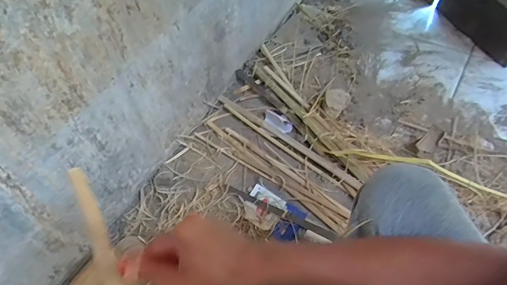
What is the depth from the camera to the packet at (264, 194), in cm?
92.1
